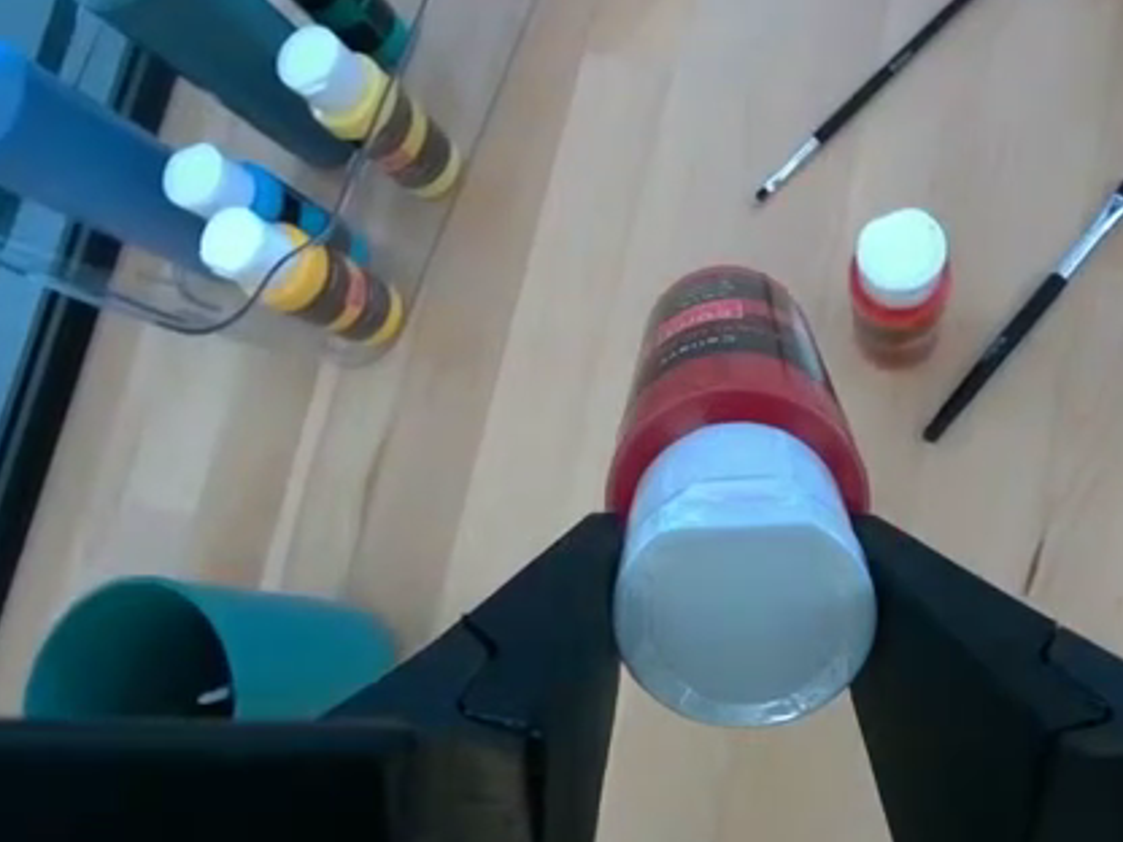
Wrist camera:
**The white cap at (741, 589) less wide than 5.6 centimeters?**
yep

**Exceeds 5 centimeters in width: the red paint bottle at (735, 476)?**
nope

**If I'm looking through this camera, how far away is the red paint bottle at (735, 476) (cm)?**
approximately 9.1 centimeters

